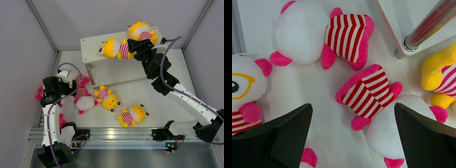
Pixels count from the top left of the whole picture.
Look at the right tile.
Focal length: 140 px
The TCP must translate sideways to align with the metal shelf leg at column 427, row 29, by 9.7cm to the right.
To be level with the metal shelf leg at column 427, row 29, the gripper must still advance 9.9cm.
